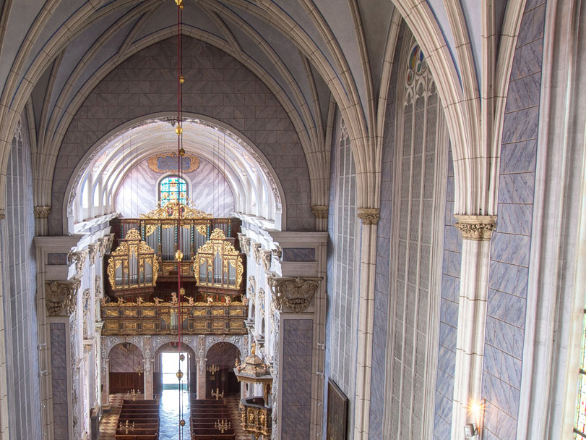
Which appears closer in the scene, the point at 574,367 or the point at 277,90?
the point at 574,367

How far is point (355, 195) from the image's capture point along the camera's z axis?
708 inches

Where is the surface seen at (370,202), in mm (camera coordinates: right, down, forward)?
(1645, -357, 16337)

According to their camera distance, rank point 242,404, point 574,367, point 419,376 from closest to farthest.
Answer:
1. point 574,367
2. point 419,376
3. point 242,404

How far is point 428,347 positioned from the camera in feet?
41.2

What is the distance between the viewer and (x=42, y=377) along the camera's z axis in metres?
19.5

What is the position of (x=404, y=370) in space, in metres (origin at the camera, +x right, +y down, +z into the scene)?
(2.09, 2.97, 13.90)

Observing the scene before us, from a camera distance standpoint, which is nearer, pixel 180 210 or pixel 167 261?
pixel 180 210

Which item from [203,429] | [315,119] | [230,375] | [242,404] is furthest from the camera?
[230,375]

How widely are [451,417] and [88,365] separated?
20.9 metres

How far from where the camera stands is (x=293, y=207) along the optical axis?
2119 centimetres

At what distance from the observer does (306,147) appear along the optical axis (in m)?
21.0

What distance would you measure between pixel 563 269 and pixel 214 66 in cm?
1420

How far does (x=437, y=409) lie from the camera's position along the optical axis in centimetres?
1196

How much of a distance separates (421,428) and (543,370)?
4490mm

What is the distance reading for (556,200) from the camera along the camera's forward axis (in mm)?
8676

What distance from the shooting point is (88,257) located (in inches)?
1099

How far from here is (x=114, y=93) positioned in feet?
66.1

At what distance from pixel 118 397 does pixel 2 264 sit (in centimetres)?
2417

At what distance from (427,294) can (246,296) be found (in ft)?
72.8

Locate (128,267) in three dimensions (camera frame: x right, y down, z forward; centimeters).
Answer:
(-806, 230, 3295)

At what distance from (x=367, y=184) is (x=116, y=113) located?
808 cm
